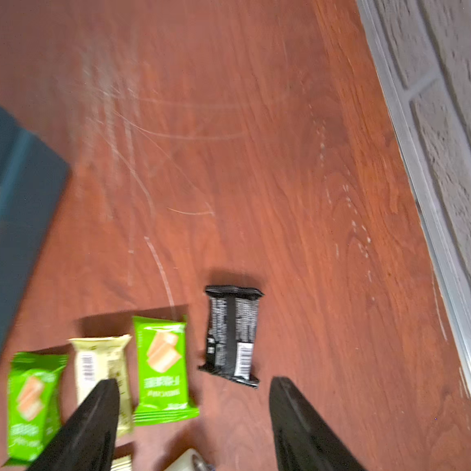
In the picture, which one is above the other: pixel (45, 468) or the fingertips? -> the fingertips
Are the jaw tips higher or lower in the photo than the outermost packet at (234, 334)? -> lower
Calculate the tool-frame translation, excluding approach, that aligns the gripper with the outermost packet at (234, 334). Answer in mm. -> right by 28 millimetres, down by 79 millimetres
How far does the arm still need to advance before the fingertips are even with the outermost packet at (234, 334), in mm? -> roughly 110 millimetres
